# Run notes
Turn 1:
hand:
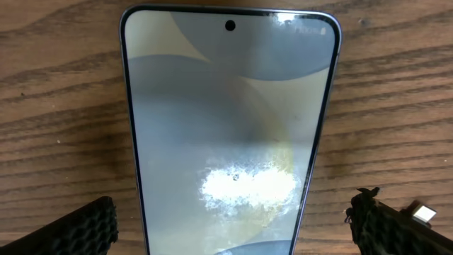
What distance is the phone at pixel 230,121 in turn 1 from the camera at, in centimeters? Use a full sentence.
The phone at pixel 230,121 in turn 1 is at a depth of 8.9cm.
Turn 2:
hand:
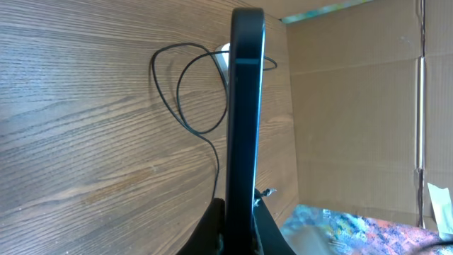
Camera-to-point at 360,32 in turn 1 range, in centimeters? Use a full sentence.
In camera coordinates, the point at 360,32 in turn 1 has a depth of 8.4cm.
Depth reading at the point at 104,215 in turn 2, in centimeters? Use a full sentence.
Relative to the camera, the point at 104,215 in turn 2 sits at a depth of 35.4cm.
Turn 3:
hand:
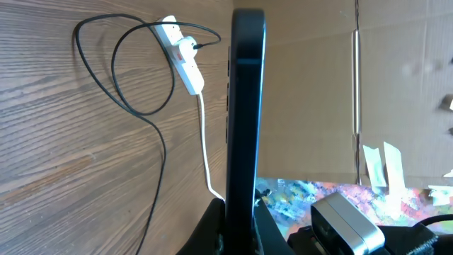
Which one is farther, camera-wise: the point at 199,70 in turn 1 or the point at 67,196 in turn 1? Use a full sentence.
When the point at 199,70 in turn 1 and the point at 67,196 in turn 1 are compared by camera distance, the farther is the point at 67,196 in turn 1.
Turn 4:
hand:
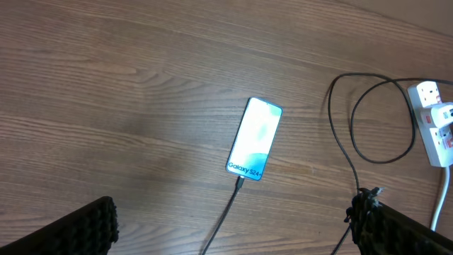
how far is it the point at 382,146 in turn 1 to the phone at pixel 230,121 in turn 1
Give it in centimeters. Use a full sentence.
The distance from the point at 382,146 in turn 1 to the phone at pixel 230,121 in turn 1 is 7.0cm.
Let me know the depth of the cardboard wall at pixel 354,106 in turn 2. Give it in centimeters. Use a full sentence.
The cardboard wall at pixel 354,106 in turn 2 has a depth from the camera of 88.0cm.
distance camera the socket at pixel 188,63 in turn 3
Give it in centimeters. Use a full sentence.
The socket at pixel 188,63 in turn 3 lies at roughly 59.2cm from the camera.
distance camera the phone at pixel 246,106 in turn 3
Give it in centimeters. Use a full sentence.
The distance between the lens and the phone at pixel 246,106 in turn 3 is 6.5cm.
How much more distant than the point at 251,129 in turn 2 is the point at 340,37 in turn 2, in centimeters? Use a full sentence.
How much farther the point at 340,37 in turn 2 is than the point at 251,129 in turn 2 from the camera: 80.1cm.
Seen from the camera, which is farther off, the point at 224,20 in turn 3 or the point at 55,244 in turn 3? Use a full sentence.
Checking the point at 224,20 in turn 3 against the point at 55,244 in turn 3, the farther from the camera turns out to be the point at 224,20 in turn 3.
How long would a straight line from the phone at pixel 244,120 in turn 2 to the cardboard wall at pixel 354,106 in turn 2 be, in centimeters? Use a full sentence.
Measured point to point, the phone at pixel 244,120 in turn 2 and the cardboard wall at pixel 354,106 in turn 2 are 94.9cm apart.
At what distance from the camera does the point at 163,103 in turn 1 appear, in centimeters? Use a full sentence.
The z-distance from the camera to the point at 163,103 in turn 1 is 8.7cm.
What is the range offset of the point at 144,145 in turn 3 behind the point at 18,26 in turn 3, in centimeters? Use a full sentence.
Taking the point at 18,26 in turn 3 as the reference, the point at 144,145 in turn 3 is farther away by 18.6cm.
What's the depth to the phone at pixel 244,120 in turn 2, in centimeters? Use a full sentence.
The camera is separated from the phone at pixel 244,120 in turn 2 by 6.7cm.
